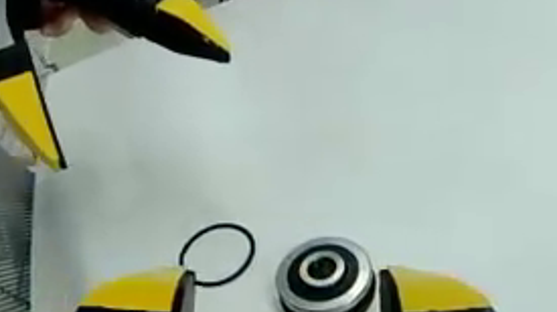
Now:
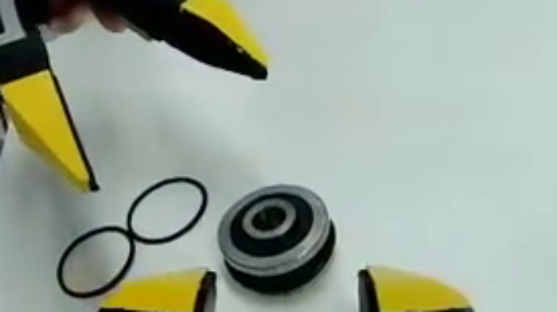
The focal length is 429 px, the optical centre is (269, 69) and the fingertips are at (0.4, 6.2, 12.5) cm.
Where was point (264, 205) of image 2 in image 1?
[317, 256]
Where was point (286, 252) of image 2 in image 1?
[336, 298]
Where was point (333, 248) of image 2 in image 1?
[374, 291]
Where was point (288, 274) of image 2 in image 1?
out of view
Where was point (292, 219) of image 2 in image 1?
[342, 270]
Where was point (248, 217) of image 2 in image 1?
[303, 266]
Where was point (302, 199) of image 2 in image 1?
[349, 251]
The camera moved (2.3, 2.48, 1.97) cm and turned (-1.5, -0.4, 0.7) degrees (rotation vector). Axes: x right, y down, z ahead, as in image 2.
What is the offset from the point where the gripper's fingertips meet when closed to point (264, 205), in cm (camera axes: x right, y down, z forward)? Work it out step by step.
In image 1: (317, 256)
Lens distortion: large, but it has little effect on this depth
Corrected for the turn = (317, 256) rotated by (1.5, 0.4, -0.7) degrees = (322, 242)
Parallax in x = 322 - 264 = 58 px
Pixels from centre = 322 - 269 = 53 px
Depth = (focal length * move right - pixels from centre * move ahead) / parallax = (429 * 2.3 - 53 * 1.97) / 58 = (986.7 - 104.41) / 58 = 882.29 / 58 = 15.2 cm
Right of the camera ~ -0.2 cm
Down from the camera ~ 5.0 cm
From the fingertips = (right, down, depth) - fingertips = (-0.2, 5.0, 15.2) - (0.4, 6.2, 12.5) = (-0.6, -1.2, 2.7) cm
If I closed now, would that point be between the fingertips? no
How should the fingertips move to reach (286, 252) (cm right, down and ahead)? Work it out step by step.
In image 1: (336, 298)
Lens distortion: too large to triangulate
Depth by eye ~ 13.5 cm
Right of the camera ~ 0.6 cm
Down from the camera ~ 6.2 cm
From the fingertips = (right, down, depth) - fingertips = (0.6, 6.2, 13.5) - (0.4, 6.2, 12.5) = (0.2, 0.0, 1.0) cm
If I closed now, would that point be between the fingertips? maybe
